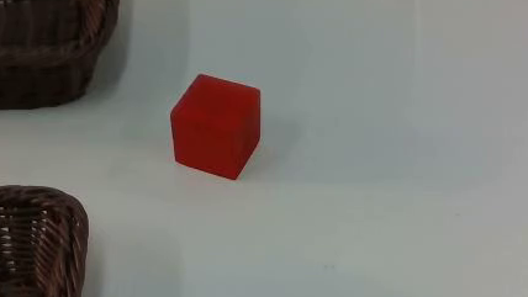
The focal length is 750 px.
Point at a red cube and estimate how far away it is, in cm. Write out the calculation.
Position in the image: (215, 126)
Edges: (202, 170), (228, 80)
Apparent size = √((228 − 202)² + (170 − 80)²) = 94 px
Actual size ≈ 6.6 cm
Distance from the camera = focal length × actual size / apparent size = 750 × 6.6 / 94 = 52.7 cm
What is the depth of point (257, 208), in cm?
52.3
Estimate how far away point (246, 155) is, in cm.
54.6
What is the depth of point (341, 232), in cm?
50.5
